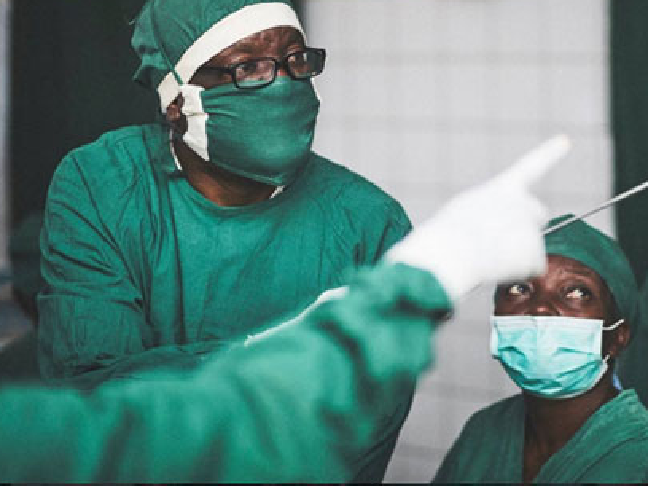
The blue surgical mask at x=550, y=352 has a depth from the camera of 7.3 ft.
Edge to edge, the white latex glove at x=486, y=228 spans 0.3 ft.
In this photo, of the white latex glove at x=486, y=228 and the eyeglasses at x=271, y=69, the one closer to the camera is the white latex glove.
